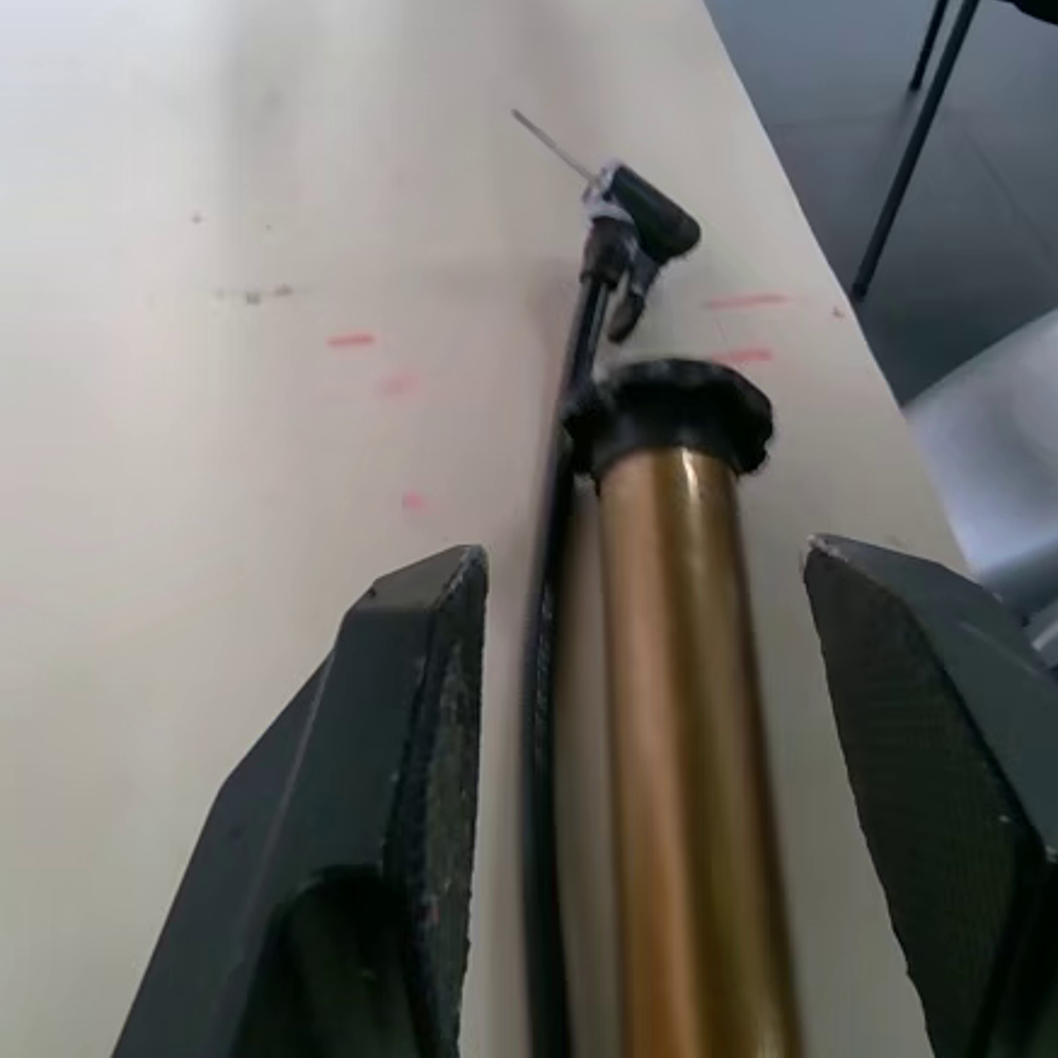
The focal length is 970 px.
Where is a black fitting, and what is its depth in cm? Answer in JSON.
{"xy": [698, 405], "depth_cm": 19.5}
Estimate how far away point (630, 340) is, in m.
0.25
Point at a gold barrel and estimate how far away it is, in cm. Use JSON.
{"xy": [683, 688], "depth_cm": 16.5}
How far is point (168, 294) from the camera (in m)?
0.26
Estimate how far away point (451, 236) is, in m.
0.28
